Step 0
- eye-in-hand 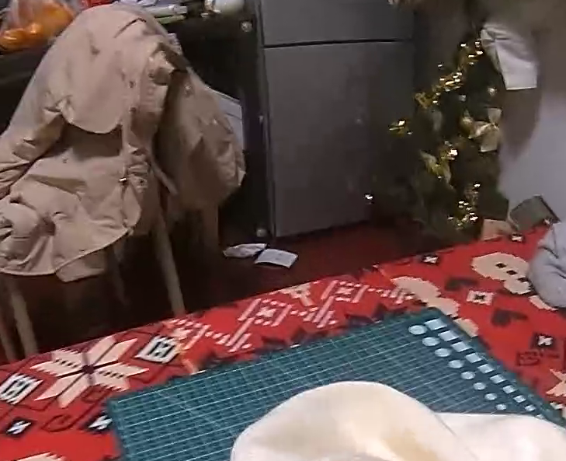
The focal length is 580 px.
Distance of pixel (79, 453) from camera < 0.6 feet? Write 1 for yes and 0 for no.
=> 0
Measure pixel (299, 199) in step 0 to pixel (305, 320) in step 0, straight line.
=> 4.2 feet
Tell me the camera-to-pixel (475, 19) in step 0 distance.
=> 4.8 feet
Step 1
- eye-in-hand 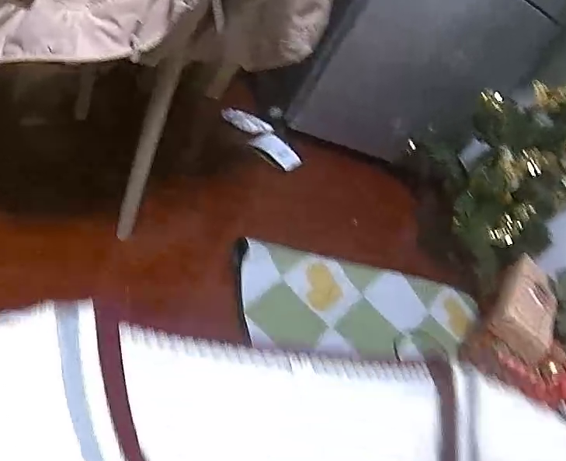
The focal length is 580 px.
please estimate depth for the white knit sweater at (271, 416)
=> 0.7 feet
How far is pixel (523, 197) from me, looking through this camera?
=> 4.3 feet
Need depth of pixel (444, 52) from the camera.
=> 4.4 feet
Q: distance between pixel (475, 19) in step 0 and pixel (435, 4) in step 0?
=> 0.5 feet
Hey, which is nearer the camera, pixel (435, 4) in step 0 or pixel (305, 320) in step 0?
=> Pixel (305, 320) in step 0
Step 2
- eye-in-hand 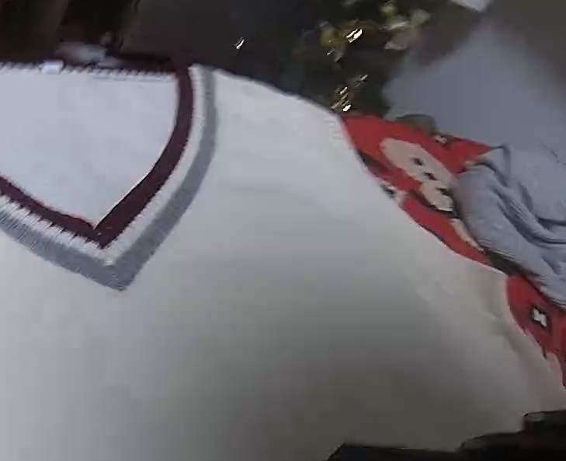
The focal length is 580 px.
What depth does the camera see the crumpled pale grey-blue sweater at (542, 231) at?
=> 1.3 feet
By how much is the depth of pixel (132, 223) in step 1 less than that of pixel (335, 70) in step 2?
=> 1.5 feet
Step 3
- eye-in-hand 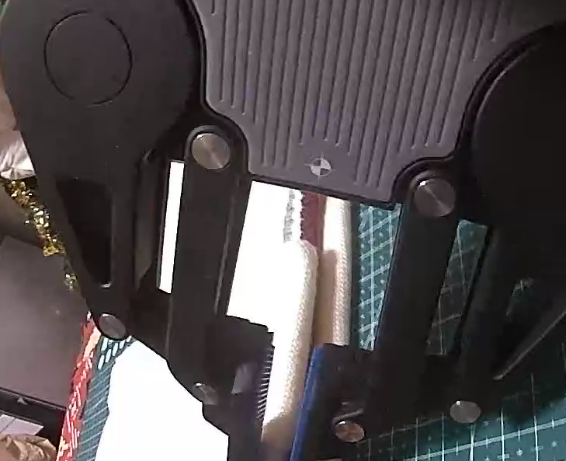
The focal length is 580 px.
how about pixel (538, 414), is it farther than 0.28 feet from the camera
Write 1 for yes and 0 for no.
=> 1
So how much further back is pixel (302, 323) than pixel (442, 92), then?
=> 0.4 feet
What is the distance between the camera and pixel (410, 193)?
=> 0.3 feet
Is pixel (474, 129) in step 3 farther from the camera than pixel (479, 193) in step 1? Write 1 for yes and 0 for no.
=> 0
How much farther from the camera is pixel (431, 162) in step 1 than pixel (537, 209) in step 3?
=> 4.5 feet
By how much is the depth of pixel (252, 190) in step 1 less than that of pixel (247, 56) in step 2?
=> 1.1 feet
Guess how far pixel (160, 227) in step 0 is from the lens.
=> 3.8 feet
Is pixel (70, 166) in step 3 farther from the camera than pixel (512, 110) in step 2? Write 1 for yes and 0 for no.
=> 0
